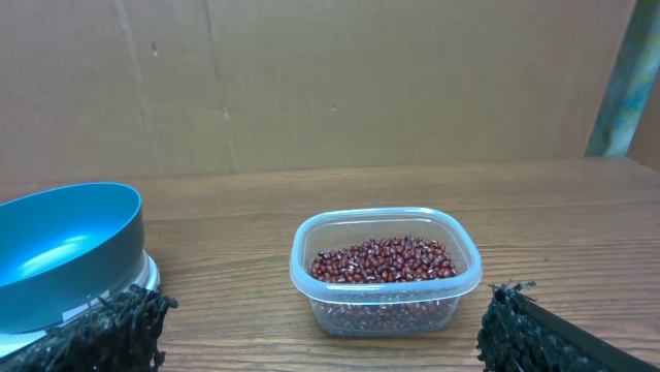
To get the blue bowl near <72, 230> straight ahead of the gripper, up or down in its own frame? Move down.
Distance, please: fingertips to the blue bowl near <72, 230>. It measures 39.3 centimeters.
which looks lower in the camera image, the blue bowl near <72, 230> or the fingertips The fingertips are lower in the camera image.
